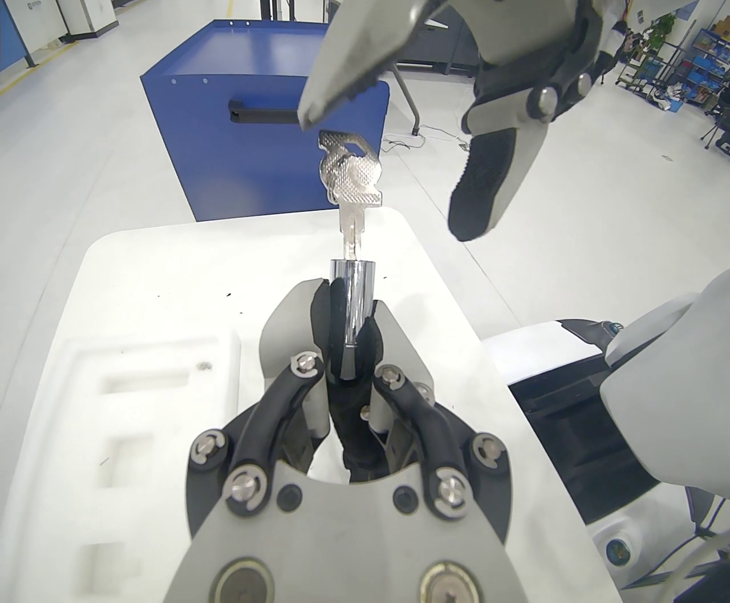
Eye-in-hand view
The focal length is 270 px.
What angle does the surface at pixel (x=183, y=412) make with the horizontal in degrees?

4°

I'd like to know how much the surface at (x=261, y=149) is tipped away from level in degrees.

88°

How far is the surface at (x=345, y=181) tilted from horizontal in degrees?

44°

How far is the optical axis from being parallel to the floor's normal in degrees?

40°

